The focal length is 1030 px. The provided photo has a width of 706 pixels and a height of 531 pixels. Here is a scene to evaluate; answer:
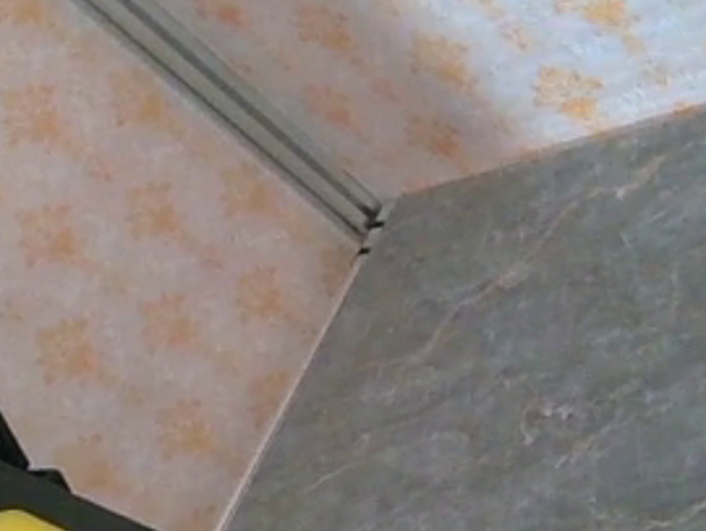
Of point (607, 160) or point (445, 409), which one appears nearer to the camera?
point (445, 409)

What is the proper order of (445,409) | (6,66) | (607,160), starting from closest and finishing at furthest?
(445,409) → (607,160) → (6,66)

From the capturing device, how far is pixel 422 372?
0.708 meters

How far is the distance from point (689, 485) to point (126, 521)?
1.321ft

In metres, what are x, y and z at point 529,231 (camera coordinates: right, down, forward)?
(0.120, -0.021, 0.721)

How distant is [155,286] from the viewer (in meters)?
0.867

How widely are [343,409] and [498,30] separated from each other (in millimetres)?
283

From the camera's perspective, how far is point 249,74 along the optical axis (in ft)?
2.919

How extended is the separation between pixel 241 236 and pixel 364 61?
0.203 meters

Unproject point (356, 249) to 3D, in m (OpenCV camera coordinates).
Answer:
(0.002, -0.013, 0.977)

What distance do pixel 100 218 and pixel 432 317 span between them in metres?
0.295

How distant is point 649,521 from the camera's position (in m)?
0.485

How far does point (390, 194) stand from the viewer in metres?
0.948

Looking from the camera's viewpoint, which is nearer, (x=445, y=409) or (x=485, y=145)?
(x=445, y=409)

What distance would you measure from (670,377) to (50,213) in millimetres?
507

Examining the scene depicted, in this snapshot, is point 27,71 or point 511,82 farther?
point 27,71

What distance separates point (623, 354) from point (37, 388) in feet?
1.518

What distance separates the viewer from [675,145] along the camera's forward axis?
661 mm

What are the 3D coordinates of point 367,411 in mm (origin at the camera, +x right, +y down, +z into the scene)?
(10, 105, 728)

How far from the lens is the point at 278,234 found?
3.086 feet

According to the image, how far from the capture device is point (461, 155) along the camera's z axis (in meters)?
0.847

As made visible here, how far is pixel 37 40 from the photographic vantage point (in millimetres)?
831

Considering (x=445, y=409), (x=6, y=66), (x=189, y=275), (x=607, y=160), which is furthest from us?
(x=189, y=275)
